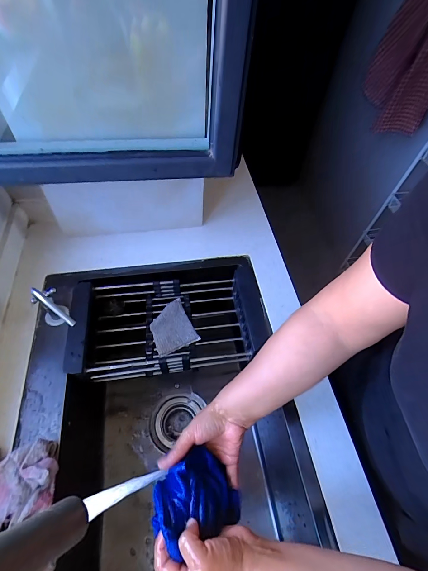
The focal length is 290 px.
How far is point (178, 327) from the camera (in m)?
0.610
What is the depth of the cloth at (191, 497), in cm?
36.5
